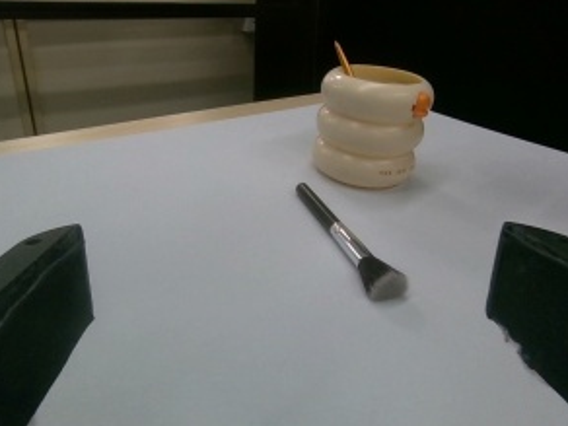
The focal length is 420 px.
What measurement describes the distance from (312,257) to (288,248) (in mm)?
19

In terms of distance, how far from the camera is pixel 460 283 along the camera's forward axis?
30.2 centimetres

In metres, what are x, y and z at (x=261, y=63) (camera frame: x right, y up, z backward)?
(-0.083, 0.540, -1.517)

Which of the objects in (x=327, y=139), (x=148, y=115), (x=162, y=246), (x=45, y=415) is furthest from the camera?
(x=148, y=115)

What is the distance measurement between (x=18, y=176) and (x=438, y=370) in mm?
361

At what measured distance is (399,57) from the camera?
50.07 inches

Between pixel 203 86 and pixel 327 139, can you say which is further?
pixel 203 86

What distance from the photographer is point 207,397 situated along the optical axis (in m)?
0.197

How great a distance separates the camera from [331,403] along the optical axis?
20.5 centimetres

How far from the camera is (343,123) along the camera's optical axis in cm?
39.0

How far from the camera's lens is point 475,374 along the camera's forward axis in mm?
233

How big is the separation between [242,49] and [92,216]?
172.1cm

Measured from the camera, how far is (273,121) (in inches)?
22.06

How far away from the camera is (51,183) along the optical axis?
352mm

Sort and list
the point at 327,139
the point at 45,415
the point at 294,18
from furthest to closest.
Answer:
the point at 294,18, the point at 327,139, the point at 45,415

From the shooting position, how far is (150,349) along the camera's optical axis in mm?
217

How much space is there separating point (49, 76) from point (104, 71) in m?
0.193

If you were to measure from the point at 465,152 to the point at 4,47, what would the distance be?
4.444ft

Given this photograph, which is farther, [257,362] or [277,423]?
[257,362]

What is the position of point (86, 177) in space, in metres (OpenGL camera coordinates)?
(-0.180, 0.032, -0.369)

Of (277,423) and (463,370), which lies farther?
(463,370)

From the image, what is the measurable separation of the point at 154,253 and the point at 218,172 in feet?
0.472

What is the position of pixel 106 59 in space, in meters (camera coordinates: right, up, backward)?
(-0.643, 0.556, -1.467)
